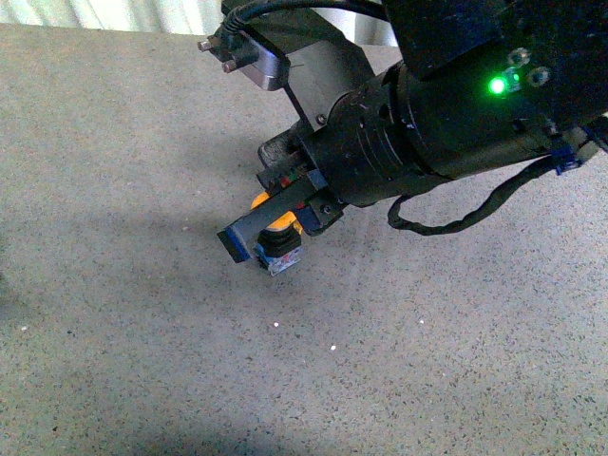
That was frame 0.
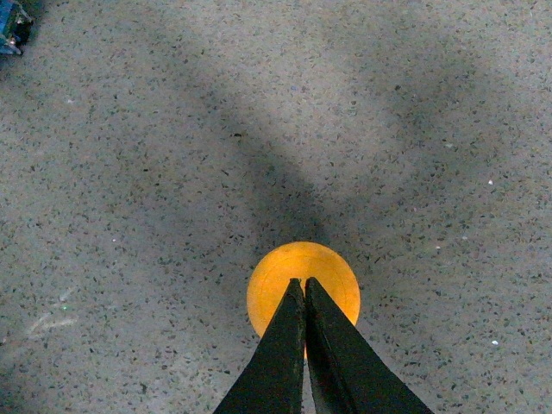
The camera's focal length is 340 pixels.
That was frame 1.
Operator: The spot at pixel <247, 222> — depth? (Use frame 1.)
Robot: The depth is 0.189 meters.
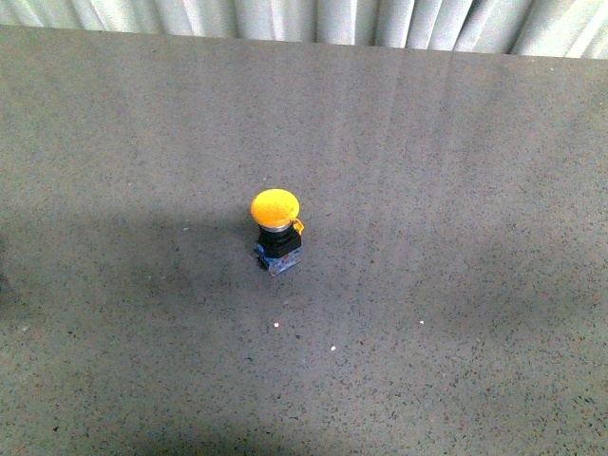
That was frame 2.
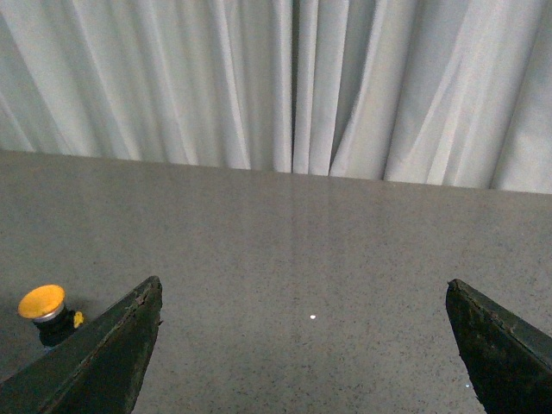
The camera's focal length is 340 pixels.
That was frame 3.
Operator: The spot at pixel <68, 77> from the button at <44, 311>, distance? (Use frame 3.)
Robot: It comes to 0.597 meters.
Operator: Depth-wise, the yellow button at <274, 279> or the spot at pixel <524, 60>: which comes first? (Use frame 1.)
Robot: The yellow button at <274, 279> is in front.
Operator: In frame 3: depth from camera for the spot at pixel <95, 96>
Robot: It's roughly 0.716 meters from the lens.
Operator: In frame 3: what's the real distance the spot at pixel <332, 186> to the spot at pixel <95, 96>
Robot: 0.529 meters
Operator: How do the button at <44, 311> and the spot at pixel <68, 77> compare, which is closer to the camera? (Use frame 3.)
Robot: The button at <44, 311> is the nearer one.
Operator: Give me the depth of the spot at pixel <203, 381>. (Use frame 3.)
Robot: Around 0.322 meters.
